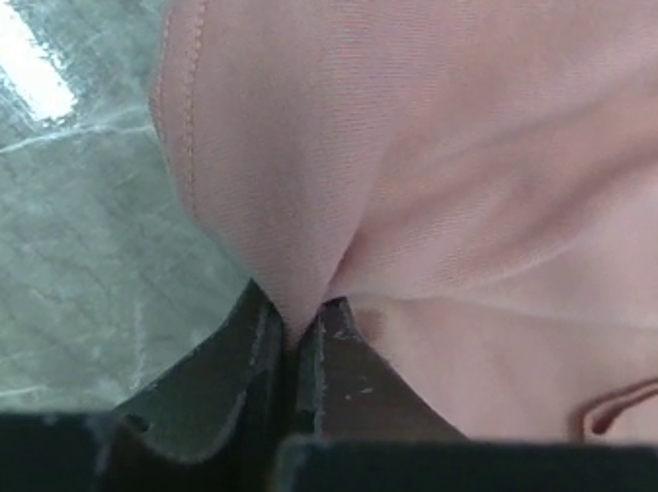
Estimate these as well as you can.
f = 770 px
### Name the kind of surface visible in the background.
Shiny grey-green marble-like surface

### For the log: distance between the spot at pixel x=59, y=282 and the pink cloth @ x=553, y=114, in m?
0.13

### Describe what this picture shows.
A dark gripper holds the edge of a pink piece of fabric above a shiny grey-green surface with pale veins.

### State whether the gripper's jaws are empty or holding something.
The jaws are holding a pinched bit of pink fabric.

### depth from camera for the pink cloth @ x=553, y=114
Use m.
0.17

